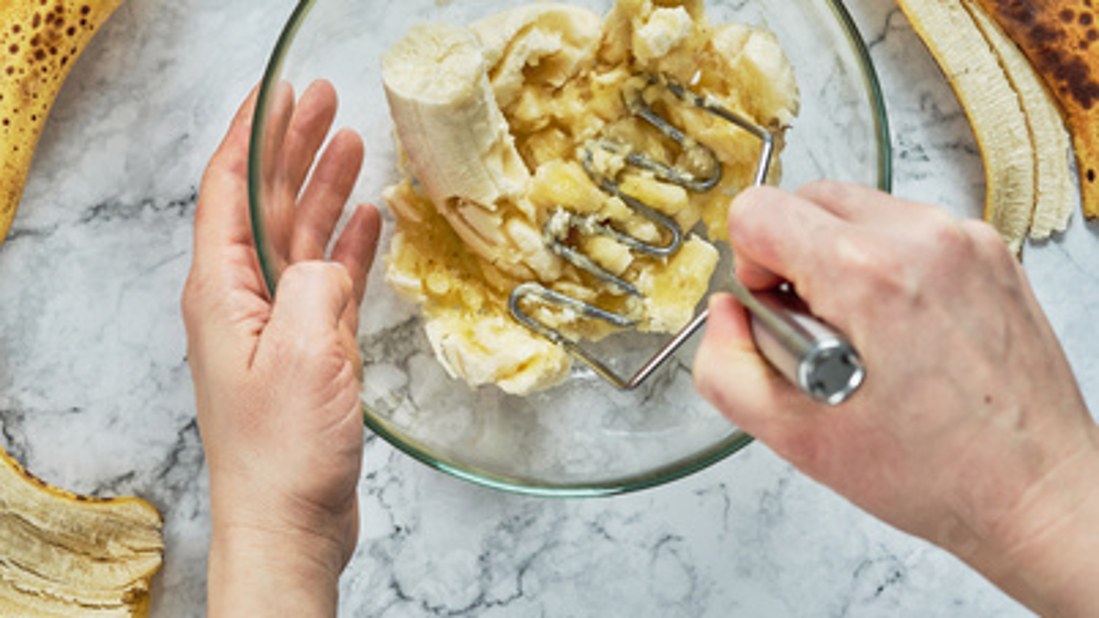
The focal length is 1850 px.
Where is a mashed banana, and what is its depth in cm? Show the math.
Pixel: (531, 162)
Endpoints: (422, 310), (706, 20)
Span in the image = √((706 − 422)² + (310 − 20)²) = 406 px
Real span ≈ 14.5 cm
Depth = focal length × real span / span in the image = 1850 × 14.5 / 406 = 66.1 cm
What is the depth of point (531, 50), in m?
0.659
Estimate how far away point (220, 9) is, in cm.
73.4
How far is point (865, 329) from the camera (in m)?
0.546
